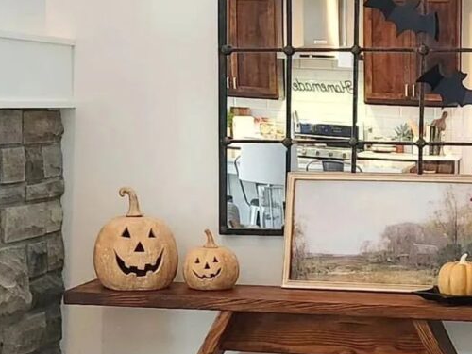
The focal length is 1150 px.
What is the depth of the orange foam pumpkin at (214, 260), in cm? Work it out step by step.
Edge pixels: (207, 229), (207, 291)
Physical size ≈ 17.5 cm
Size in pixels = 291 - 229 = 62 px
Distance from the camera = focal length × physical size / size in pixels = 1150 × 17.5 / 62 = 324.6 cm
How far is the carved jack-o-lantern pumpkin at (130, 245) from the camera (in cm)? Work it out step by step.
Edge pixels: (131, 188), (131, 291)
Physical size ≈ 29.0 cm
Size in pixels = 291 - 188 = 103 px
Distance from the camera = focal length × physical size / size in pixels = 1150 × 29.0 / 103 = 323.8 cm
